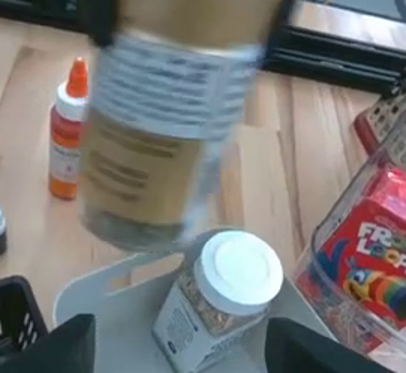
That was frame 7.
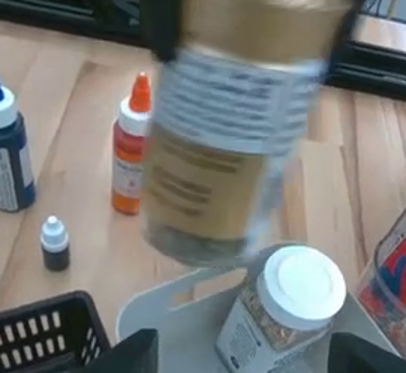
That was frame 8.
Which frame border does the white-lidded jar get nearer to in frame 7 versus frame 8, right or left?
Left.
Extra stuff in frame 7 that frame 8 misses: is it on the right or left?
Right.
